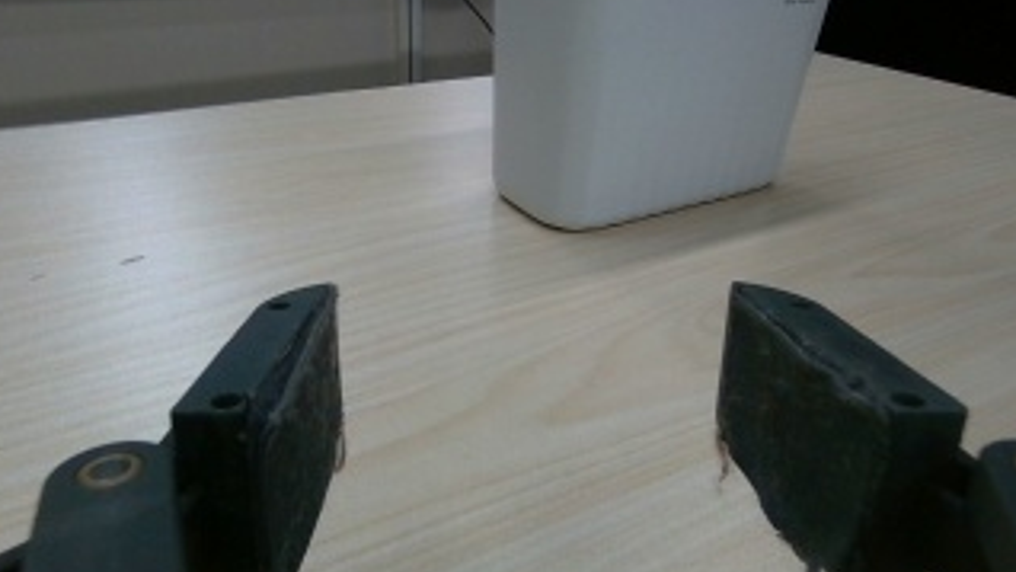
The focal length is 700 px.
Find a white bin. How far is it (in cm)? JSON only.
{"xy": [656, 30], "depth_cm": 26.3}
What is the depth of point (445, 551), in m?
0.16
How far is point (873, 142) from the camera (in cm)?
42.7
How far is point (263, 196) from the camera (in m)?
0.32
